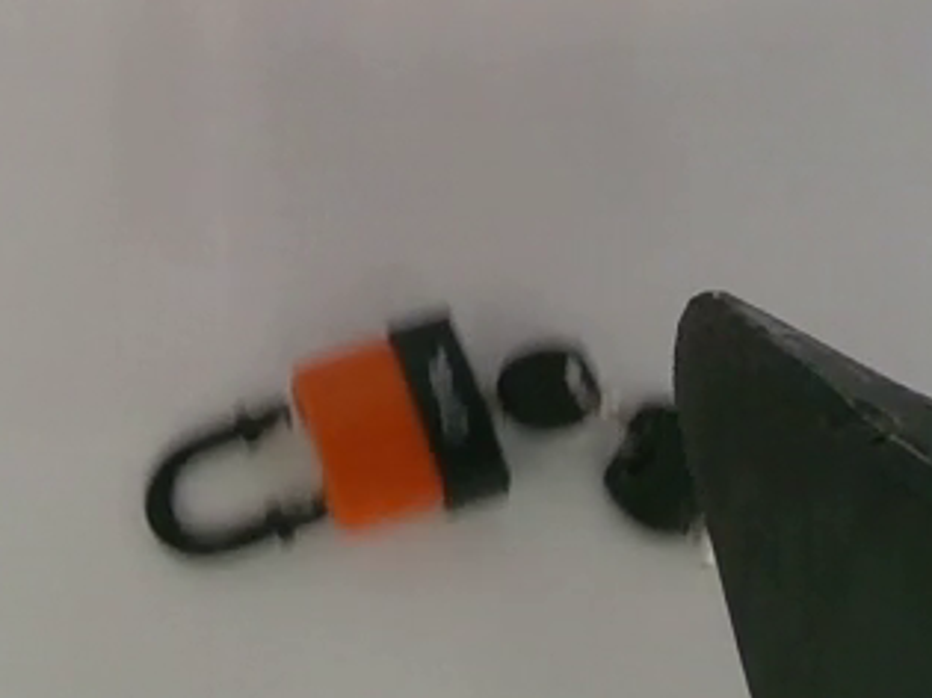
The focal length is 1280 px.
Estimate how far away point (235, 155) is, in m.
0.37
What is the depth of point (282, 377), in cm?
32.9
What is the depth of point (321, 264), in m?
0.35
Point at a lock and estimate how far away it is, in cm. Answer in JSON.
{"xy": [386, 406], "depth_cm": 29.9}
